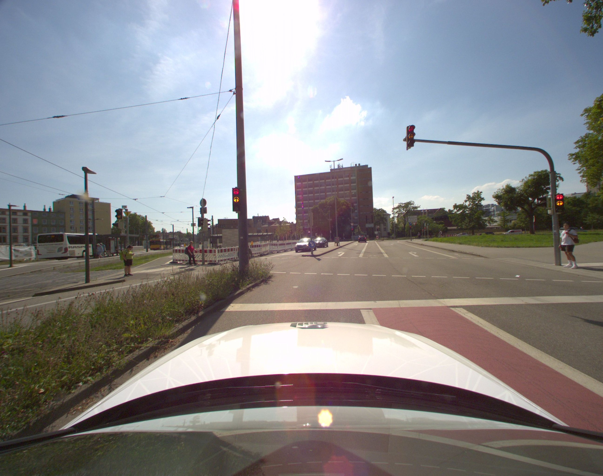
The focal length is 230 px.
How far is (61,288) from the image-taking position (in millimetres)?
8207

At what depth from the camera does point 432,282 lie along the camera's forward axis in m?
7.17

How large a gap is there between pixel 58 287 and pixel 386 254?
18.2 m

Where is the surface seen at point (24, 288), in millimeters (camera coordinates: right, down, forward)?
(-11385, 2071, 9128)

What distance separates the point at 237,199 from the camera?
25.5ft

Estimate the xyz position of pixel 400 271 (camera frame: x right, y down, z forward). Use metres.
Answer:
(4.03, 1.46, 9.55)

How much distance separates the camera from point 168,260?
1864 cm

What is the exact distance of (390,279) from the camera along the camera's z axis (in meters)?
7.83

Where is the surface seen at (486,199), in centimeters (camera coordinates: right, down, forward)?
(6016, -1223, 7520)

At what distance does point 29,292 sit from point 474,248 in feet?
90.9

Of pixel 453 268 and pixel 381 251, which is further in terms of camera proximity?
pixel 381 251

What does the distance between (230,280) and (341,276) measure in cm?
455

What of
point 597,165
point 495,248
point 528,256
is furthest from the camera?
point 597,165

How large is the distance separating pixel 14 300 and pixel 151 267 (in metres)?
7.59

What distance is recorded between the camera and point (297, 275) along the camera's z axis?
29.4 ft

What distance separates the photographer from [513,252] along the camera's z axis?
1488 cm

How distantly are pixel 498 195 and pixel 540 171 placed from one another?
20.9ft

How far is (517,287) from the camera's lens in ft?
20.8

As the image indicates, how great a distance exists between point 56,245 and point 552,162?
42.0 meters

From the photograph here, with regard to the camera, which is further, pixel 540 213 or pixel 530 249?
pixel 540 213

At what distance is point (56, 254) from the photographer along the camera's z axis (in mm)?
25175

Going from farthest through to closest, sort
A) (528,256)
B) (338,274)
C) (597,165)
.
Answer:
(597,165) → (528,256) → (338,274)

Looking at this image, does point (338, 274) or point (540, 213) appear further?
point (540, 213)
